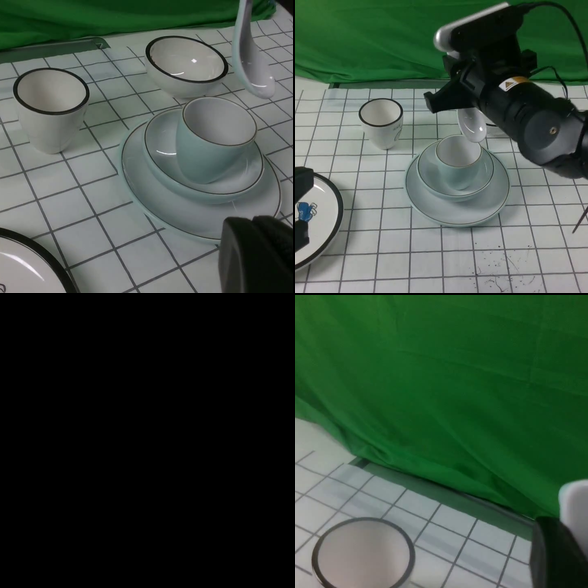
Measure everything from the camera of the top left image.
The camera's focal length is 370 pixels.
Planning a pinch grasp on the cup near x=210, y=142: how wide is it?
3.6 inches.
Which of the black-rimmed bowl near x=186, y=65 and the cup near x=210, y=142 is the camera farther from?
The black-rimmed bowl.
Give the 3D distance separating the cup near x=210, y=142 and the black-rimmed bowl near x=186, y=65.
8.8 inches.
